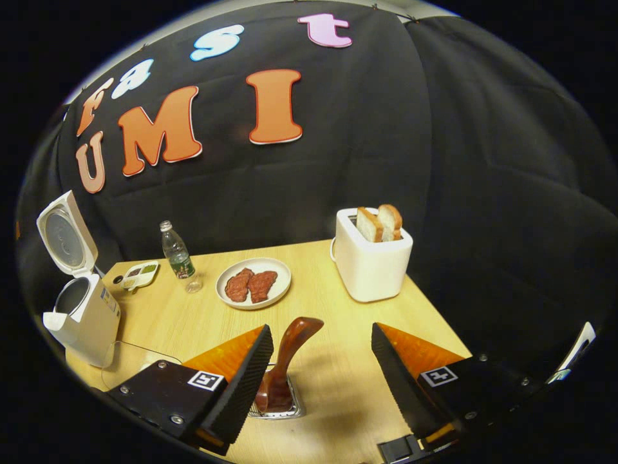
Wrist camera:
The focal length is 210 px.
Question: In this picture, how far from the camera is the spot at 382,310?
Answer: About 382 mm.

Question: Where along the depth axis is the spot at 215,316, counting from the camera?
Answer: That's 400 mm.

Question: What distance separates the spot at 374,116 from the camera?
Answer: Around 545 mm.

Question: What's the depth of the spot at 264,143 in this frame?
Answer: Its depth is about 555 mm.

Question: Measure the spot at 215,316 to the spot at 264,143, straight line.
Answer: Close to 545 mm.

